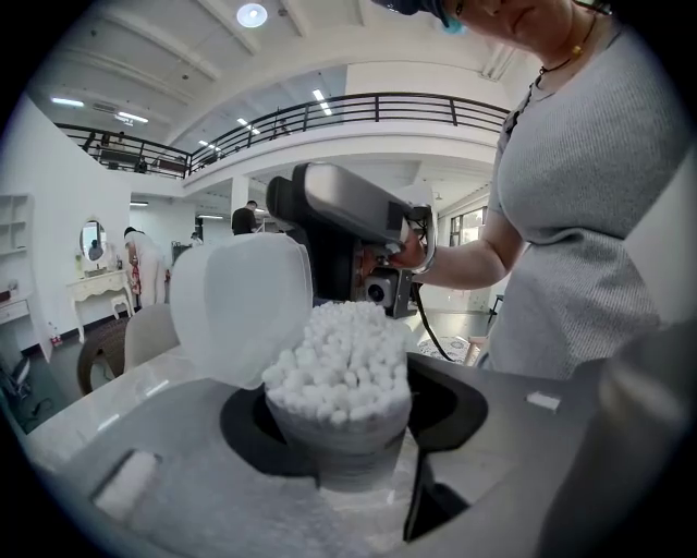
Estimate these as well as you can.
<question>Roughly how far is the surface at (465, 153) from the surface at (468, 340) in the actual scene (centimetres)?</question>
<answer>Approximately 263.4 centimetres.</answer>
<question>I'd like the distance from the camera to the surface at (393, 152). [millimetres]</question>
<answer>Approximately 2025 millimetres.</answer>
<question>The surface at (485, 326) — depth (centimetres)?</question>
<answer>Approximately 200.2 centimetres.</answer>
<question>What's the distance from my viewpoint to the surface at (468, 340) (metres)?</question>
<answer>Approximately 0.556 metres.</answer>
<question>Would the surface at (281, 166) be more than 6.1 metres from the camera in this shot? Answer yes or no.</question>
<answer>No.</answer>
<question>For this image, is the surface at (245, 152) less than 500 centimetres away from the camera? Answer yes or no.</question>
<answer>Yes.</answer>
